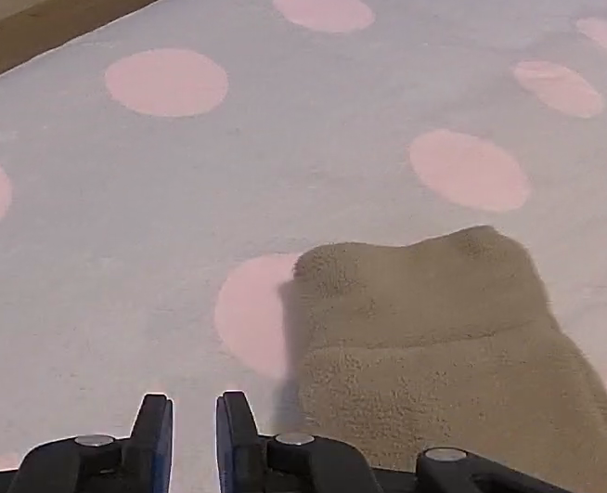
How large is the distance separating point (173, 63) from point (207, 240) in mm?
142

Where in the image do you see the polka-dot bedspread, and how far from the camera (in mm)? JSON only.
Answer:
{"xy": [31, 109], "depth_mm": 355}

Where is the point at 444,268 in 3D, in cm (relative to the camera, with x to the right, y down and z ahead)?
(6.5, 1.0, 31.3)

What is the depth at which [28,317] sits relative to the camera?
0.890ft

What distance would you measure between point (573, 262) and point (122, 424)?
25.1 cm

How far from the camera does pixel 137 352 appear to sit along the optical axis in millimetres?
273

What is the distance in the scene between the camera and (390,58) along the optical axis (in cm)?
45.5

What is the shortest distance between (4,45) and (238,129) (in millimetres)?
1061

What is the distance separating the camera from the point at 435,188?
37.5cm

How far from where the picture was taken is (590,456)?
25.1 centimetres

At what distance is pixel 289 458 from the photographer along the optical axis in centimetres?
10.3

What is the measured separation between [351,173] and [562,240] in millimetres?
126

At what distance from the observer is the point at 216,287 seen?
0.302 metres

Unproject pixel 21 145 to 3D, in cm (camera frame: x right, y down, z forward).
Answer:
(-14.5, -5.3, 33.5)

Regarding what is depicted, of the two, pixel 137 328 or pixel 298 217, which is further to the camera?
pixel 298 217

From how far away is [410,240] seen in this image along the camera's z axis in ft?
1.134

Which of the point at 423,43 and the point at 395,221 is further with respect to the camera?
the point at 423,43

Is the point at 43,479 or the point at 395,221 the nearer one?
the point at 43,479
